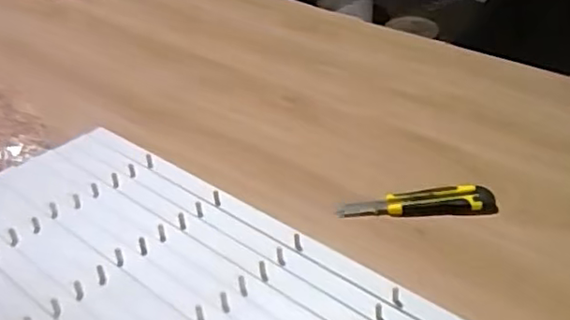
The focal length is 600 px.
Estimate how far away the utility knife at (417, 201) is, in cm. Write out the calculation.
Opposite edges: (339, 207), (497, 203)
Physical span parallel to the image plane: about 20.8 cm
Span in the image = sqrt((497 - 339)^2 + (207 - 203)^2) = 158 px
Depth = focal length * physical span / span in the image = 600 * 20.8 / 158 = 79.0 cm
